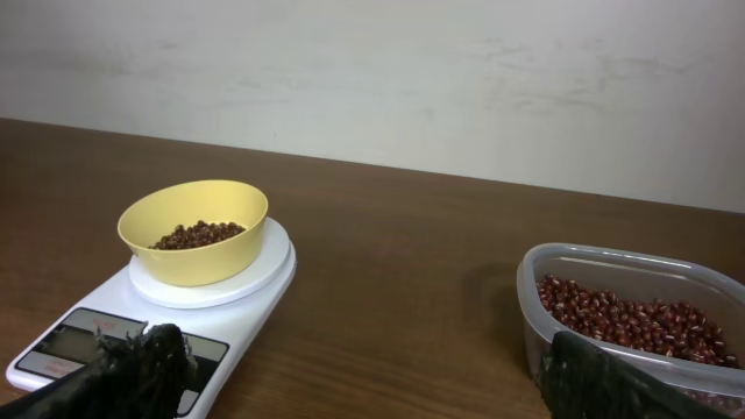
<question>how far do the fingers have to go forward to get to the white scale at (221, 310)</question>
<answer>17.2 centimeters</answer>
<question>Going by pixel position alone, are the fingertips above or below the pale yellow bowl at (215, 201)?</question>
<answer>below</answer>
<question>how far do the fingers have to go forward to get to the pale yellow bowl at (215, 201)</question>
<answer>27.3 centimeters</answer>
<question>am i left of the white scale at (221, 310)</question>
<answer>no</answer>
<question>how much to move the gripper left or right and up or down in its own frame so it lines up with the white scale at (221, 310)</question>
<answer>12.1 centimeters left, then 13.1 centimeters down</answer>
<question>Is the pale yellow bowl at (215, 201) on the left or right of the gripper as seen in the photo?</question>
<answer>left</answer>
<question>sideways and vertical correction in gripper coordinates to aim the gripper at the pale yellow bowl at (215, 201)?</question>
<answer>15.5 centimeters left, then 7.9 centimeters down</answer>
